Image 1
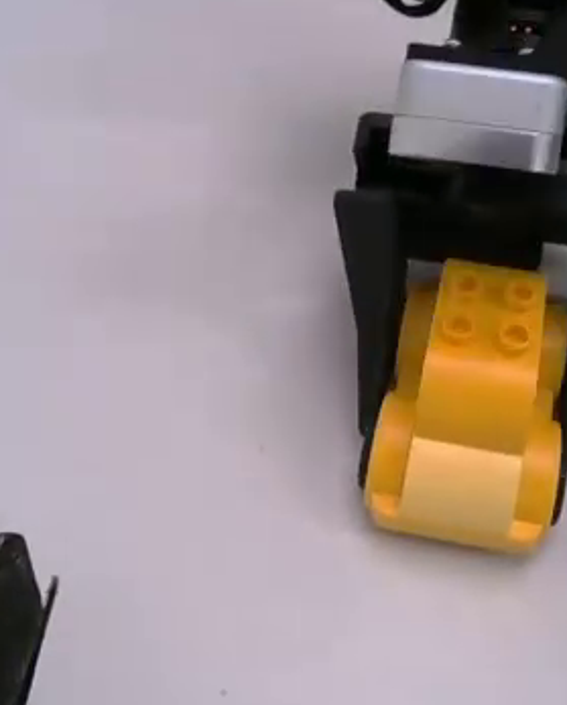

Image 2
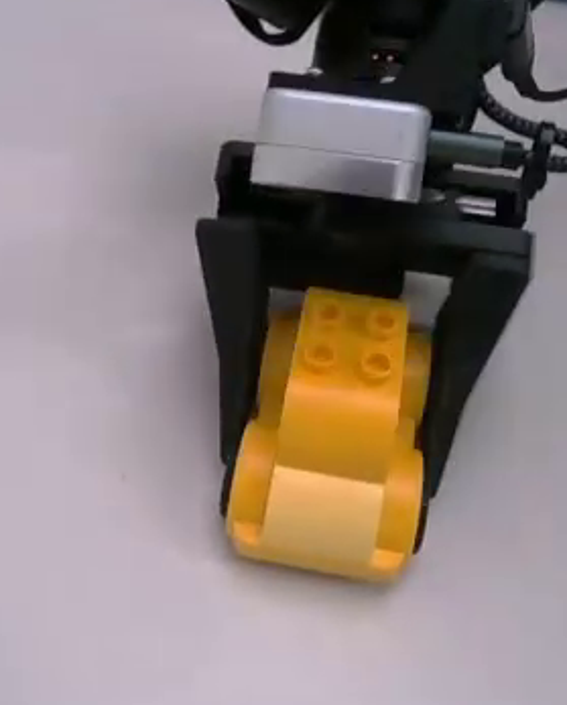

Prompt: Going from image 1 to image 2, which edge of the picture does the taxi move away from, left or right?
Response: right

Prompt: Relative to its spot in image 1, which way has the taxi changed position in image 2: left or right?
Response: left

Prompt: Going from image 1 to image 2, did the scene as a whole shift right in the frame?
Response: no

